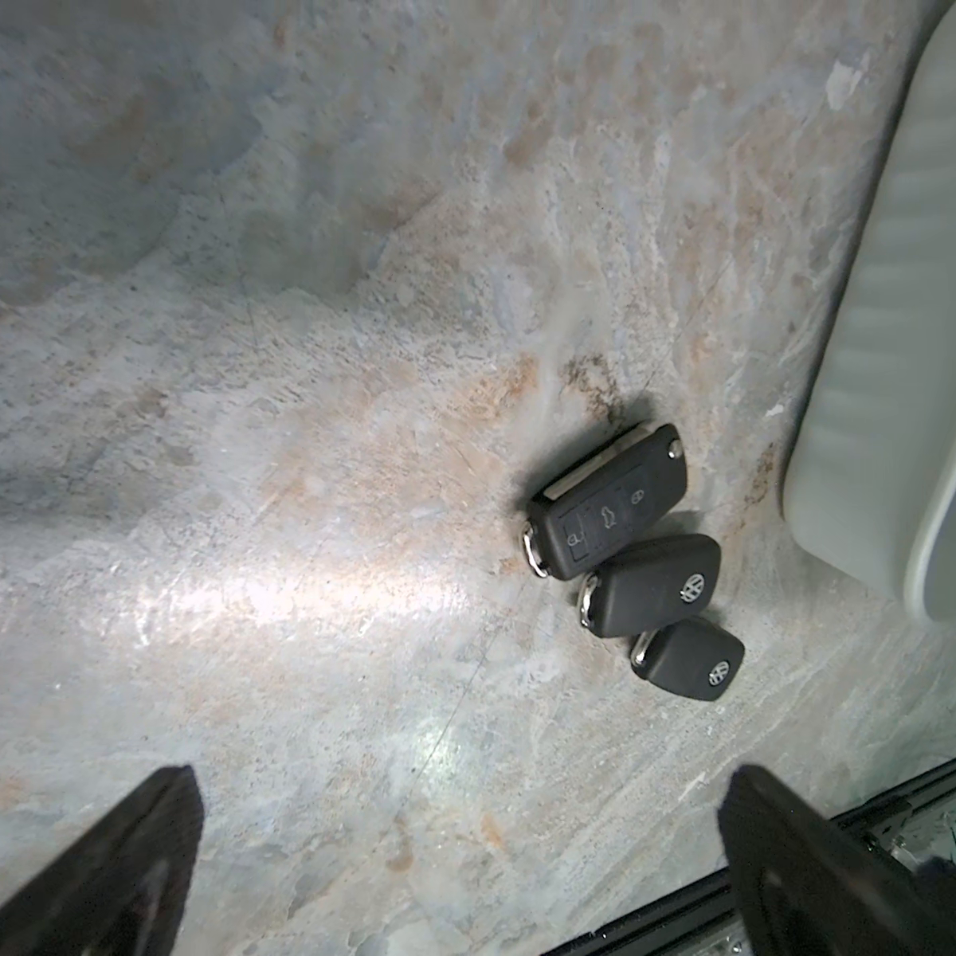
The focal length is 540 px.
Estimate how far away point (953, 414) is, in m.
0.184
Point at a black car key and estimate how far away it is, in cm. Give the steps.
Position in the image: (589, 512)
Edge pixels: (527, 556), (682, 448)
Span in the image = sqrt((682 - 527)^2 + (556 - 448)^2) = 189 px
Physical span: about 6.5 cm
Distance from the camera = focal length * physical span / span in the image = 540 * 6.5 / 189 = 18.6 cm
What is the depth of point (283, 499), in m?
0.146
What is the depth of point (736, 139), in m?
0.178
